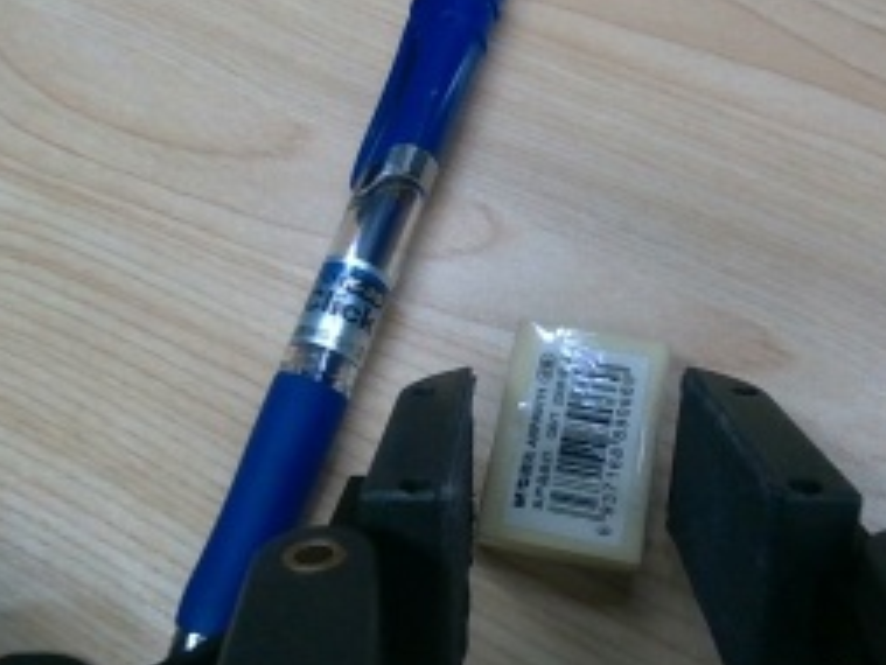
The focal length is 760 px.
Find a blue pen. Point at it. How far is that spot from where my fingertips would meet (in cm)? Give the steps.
Where the fingertips would meet: pixel (559, 446), depth ≈ 11.2 cm
Blue pen: pixel (344, 316), depth ≈ 11.6 cm
Forward = object depth - fingertip depth = 11.6 - 11.2 = 0.4 cm
Right of the fingertips ≈ -3.2 cm
Down from the fingertips ≈ -1.9 cm
Straight-line distance = √(forward² + right² + down²) = √(0.4² + (-3.2)² + (-1.9)²) = 3.7 cm
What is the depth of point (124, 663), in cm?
11.1
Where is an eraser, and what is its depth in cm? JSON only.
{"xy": [579, 442], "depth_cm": 10.4}
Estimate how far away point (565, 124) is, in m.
0.14
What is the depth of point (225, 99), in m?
0.14
